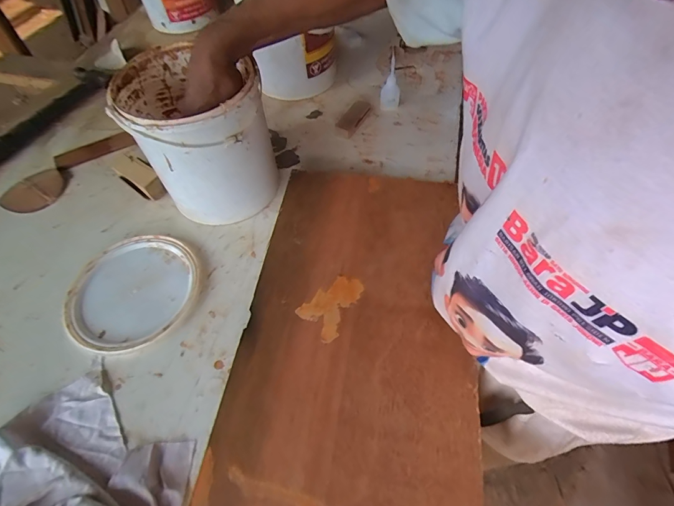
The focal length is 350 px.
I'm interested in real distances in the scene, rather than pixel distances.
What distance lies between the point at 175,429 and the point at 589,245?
1.399 feet

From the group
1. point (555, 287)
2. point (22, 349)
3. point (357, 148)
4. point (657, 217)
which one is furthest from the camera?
point (357, 148)

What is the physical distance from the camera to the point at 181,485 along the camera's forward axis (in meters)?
0.364

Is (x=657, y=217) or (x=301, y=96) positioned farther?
(x=301, y=96)

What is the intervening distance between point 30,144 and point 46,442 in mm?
567

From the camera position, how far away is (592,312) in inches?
7.89

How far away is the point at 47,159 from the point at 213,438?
0.622m

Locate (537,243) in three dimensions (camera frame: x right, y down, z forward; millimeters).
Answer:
(120, -6, 209)

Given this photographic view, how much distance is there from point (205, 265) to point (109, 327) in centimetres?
14.0

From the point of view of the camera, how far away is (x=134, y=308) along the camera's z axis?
18.43 inches

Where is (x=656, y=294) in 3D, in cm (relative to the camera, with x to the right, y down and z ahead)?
(15.1, 2.0, 16.5)

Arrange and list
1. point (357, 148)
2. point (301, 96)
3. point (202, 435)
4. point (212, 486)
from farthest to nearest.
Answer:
point (301, 96), point (357, 148), point (202, 435), point (212, 486)

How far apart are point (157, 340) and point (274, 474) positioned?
218 millimetres

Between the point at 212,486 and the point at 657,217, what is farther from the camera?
the point at 212,486

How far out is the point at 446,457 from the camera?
0.352 m

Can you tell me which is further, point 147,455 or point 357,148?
point 357,148

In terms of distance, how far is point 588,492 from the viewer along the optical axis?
1.038 m

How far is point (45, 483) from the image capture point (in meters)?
0.358

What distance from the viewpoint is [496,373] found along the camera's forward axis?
35.7 cm

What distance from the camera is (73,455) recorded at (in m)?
0.381

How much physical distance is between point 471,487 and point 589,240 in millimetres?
281

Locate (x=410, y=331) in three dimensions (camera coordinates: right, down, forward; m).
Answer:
(0.089, 0.095, 0.424)

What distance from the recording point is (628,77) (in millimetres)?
140
